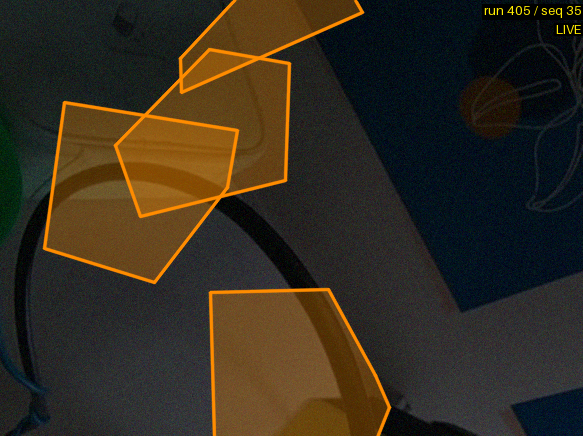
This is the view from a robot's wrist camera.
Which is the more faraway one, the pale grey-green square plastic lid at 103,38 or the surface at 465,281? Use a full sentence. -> Between the pale grey-green square plastic lid at 103,38 and the surface at 465,281, the more distant from the lens is the surface at 465,281.
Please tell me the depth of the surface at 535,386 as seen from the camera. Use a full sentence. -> From the viewpoint of this photo, the surface at 535,386 is 67.8 centimeters away.
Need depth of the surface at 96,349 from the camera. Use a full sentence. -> The distance from the camera to the surface at 96,349 is 51.1 centimeters.
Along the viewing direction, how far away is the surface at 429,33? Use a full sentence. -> The surface at 429,33 has a depth from the camera of 62.0 centimeters.
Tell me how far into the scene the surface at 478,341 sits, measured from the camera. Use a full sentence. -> As far as I can tell, the surface at 478,341 is 69.7 centimeters from the camera.
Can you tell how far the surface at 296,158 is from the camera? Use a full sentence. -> From where the picture was taken, the surface at 296,158 is about 74.4 centimeters away.
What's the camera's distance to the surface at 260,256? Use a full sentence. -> Measured from the camera, the surface at 260,256 is 68.3 centimeters away.
